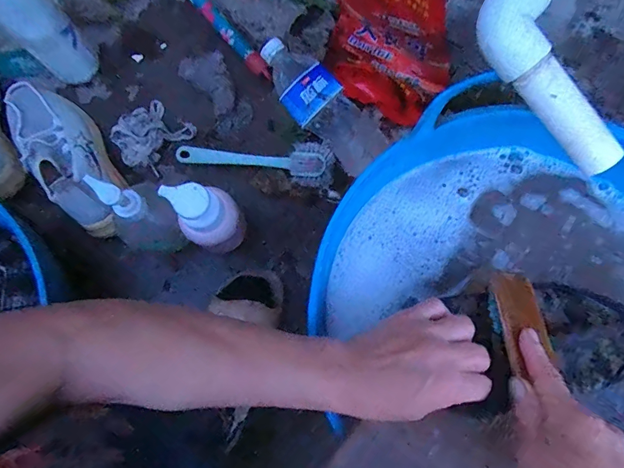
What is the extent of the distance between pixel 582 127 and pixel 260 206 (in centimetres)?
37.8

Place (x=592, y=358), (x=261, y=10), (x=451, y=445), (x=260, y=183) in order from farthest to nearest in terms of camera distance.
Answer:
(x=261, y=10)
(x=260, y=183)
(x=592, y=358)
(x=451, y=445)

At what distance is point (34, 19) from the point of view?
47.7 centimetres

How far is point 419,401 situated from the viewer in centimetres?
27.6

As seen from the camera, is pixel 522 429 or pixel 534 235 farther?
pixel 534 235

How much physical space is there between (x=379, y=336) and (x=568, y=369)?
0.606 feet

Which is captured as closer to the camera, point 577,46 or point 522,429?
point 522,429

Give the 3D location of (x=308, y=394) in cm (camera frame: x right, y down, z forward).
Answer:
(-0.2, 11.0, 27.7)

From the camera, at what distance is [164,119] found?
57.0cm

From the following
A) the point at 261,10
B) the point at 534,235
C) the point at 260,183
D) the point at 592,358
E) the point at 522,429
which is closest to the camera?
the point at 522,429

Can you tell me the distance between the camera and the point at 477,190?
435 millimetres

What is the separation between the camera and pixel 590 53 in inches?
15.17

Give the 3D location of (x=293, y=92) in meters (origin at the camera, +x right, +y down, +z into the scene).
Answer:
(-0.024, -0.181, 0.519)

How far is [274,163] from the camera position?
548mm

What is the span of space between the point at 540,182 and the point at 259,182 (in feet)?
1.105

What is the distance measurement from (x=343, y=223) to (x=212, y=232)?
0.146 meters

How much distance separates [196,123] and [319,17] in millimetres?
240

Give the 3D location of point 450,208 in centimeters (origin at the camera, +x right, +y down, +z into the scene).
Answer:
(14.8, -2.7, 43.1)

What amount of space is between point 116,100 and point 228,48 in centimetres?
18.0

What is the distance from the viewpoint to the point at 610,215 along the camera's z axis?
430 millimetres

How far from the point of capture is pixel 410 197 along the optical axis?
1.415ft

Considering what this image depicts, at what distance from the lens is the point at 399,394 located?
0.274m

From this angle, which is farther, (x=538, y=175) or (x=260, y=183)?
(x=260, y=183)
